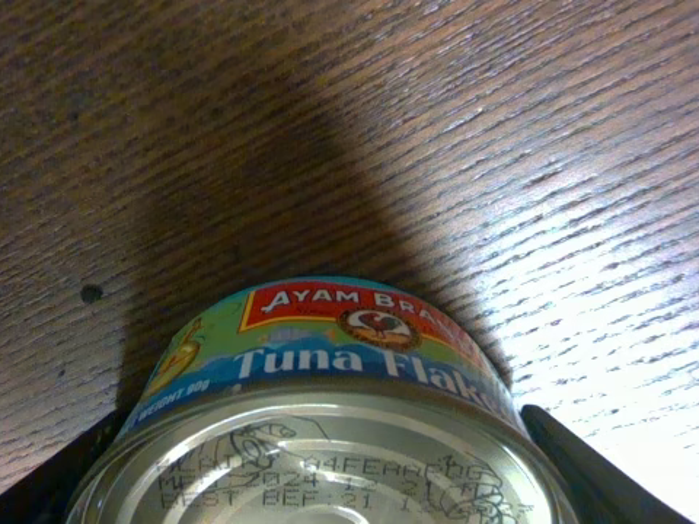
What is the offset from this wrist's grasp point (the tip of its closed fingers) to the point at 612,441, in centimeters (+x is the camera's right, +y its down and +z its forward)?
(6.4, 0.6, 1.4)

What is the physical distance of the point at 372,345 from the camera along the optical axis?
0.066 m

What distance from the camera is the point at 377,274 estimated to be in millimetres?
86

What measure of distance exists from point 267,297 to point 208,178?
22 mm

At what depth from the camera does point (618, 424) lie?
10.7 centimetres

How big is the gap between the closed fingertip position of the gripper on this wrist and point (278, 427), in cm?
3.9

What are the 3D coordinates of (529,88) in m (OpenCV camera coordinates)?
(0.028, -0.027, 0.075)

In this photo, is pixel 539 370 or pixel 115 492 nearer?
pixel 115 492

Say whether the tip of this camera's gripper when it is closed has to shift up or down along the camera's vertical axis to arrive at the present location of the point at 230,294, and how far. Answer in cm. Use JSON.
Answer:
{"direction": "up", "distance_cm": 2.9}

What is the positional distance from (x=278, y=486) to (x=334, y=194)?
0.045m

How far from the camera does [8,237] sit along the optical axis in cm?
7.8

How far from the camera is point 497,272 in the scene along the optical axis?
0.088 metres

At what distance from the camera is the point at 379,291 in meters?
0.081

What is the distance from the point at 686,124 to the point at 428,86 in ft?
0.144

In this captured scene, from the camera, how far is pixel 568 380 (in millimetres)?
100

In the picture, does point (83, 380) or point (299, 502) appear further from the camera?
point (83, 380)

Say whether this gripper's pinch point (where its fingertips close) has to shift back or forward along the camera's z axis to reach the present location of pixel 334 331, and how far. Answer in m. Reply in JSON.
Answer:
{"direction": "back", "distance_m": 0.027}

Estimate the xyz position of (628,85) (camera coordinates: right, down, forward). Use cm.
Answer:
(4.4, -2.8, 7.6)

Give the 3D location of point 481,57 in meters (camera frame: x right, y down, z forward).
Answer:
(0.020, -0.031, 0.072)

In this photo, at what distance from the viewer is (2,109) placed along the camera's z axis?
0.069m

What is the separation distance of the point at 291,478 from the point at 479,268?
49mm

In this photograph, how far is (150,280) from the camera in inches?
3.28

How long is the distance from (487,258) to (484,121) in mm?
25

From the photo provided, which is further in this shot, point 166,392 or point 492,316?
point 492,316

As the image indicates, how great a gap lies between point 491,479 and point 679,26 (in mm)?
73
